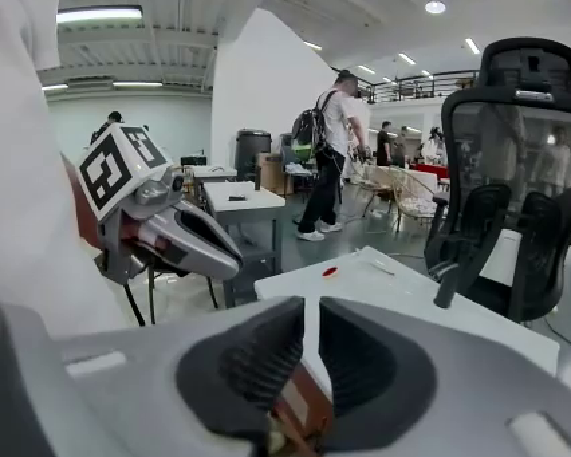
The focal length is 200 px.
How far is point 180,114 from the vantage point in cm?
406.8

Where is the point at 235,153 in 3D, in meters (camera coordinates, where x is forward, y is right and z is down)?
(3.044, -0.816, -1.166)

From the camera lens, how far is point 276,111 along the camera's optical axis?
324.5cm

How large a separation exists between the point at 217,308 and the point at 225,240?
1.40m

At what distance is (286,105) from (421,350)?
398.5cm

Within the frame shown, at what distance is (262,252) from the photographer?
133.6 centimetres

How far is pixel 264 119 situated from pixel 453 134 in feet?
10.71

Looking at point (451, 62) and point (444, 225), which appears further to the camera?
point (451, 62)

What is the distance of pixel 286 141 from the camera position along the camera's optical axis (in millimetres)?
3330

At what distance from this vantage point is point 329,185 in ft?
6.24

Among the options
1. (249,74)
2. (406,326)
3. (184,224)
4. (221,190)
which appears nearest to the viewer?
(406,326)

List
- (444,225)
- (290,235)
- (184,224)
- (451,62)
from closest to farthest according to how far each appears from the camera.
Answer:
(184,224) < (444,225) < (290,235) < (451,62)

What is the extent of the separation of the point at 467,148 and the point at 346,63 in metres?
6.19

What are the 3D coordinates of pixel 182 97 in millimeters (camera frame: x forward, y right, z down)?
(3963, -2511, -2974)

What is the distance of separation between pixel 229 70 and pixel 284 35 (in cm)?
149.3

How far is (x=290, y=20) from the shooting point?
3110 mm

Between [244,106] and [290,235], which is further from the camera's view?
[244,106]

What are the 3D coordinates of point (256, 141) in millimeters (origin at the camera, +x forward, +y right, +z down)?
(3071, -490, -1388)

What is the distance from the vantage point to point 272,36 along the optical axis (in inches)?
104.68

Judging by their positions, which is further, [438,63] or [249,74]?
[438,63]

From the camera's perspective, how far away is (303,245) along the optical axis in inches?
72.49

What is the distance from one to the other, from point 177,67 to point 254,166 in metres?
3.12

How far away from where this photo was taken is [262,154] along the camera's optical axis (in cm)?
303.3
